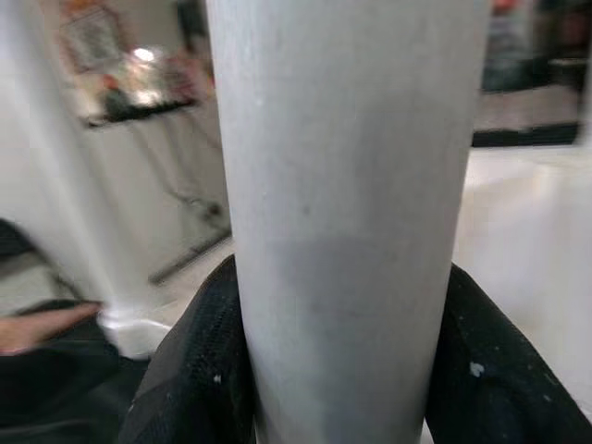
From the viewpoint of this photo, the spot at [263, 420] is 0.068 m away.
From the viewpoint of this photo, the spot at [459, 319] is 0.063 m away.
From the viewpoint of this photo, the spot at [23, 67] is 0.274 m away.
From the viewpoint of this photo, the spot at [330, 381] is 0.059 m away.
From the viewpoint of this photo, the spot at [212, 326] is 0.062 m away.
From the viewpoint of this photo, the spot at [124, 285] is 0.337 m away.
